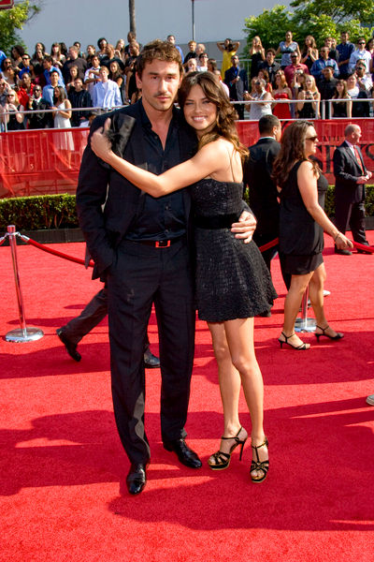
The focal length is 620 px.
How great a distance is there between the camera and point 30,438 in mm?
4016

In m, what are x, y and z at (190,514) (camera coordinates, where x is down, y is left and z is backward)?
(1.18, -0.02, -3.13)

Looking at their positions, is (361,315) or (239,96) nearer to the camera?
(361,315)

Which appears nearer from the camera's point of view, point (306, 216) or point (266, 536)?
point (266, 536)

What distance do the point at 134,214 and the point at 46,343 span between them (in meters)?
3.06

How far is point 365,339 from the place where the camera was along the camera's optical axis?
564 cm

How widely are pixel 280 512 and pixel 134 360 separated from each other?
1090mm

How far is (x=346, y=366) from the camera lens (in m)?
5.04

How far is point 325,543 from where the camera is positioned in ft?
9.45

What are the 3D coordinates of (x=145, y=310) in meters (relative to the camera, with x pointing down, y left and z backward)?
(0.16, 0.23, -3.35)

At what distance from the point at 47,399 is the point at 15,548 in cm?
172

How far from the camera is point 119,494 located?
3361 mm

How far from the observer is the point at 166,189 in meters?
3.06

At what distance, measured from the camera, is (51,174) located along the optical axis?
1172 cm

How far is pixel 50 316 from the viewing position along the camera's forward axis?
6.73 meters

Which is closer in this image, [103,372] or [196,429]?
[196,429]

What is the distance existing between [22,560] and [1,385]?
2.23 meters

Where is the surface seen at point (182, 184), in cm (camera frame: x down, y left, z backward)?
(-49, 2, -311)

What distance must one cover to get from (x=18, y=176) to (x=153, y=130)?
9.06 meters

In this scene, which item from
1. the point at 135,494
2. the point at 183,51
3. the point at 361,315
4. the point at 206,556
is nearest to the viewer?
the point at 206,556

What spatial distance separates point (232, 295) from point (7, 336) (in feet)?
11.3

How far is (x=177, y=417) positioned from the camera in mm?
3686

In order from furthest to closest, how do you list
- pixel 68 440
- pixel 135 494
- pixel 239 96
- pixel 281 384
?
pixel 239 96 → pixel 281 384 → pixel 68 440 → pixel 135 494
